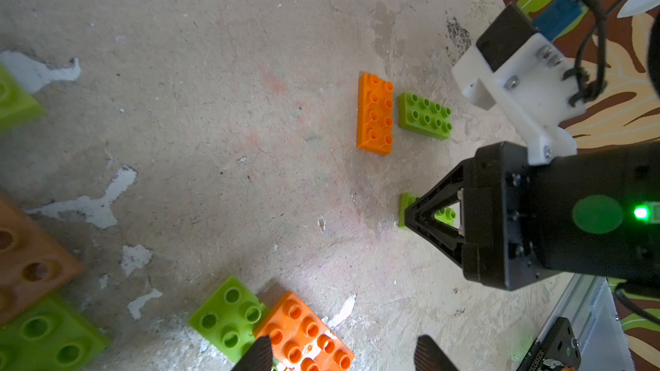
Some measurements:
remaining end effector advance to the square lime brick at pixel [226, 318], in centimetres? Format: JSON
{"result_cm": 4}

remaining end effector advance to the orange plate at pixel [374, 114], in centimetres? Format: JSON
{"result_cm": 16}

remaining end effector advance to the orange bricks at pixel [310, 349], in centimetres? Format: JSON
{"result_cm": 4}

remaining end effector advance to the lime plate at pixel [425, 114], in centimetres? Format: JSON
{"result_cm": 20}

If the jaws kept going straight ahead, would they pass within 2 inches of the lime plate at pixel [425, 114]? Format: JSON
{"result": false}

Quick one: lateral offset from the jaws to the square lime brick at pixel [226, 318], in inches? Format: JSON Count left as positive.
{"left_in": 3}

